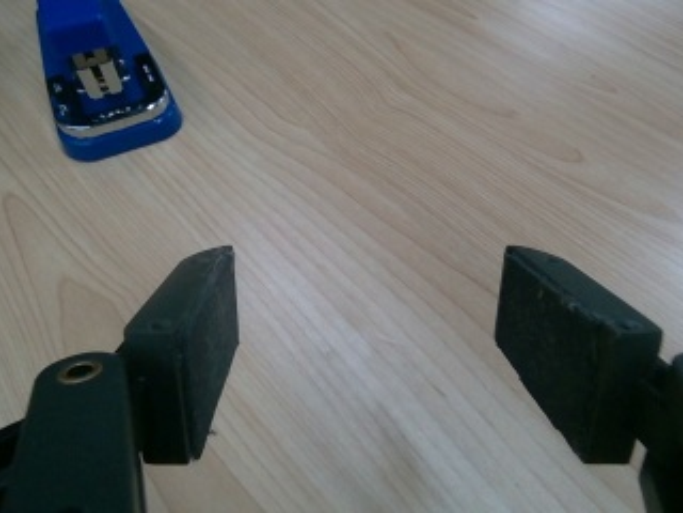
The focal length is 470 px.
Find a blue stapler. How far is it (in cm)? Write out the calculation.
Pixel: (118, 114)
Edge pixels: (48, 85), (149, 57)
Apparent span = sqrt((149 - 48)**2 + (85 - 57)**2) = 105 px
Physical span ~ 5.1 cm
Depth = focal length * physical span / apparent span = 470 * 5.1 / 105 = 22.8 cm
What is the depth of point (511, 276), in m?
0.093
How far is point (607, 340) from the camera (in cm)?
6.8
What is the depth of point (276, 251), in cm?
19.7
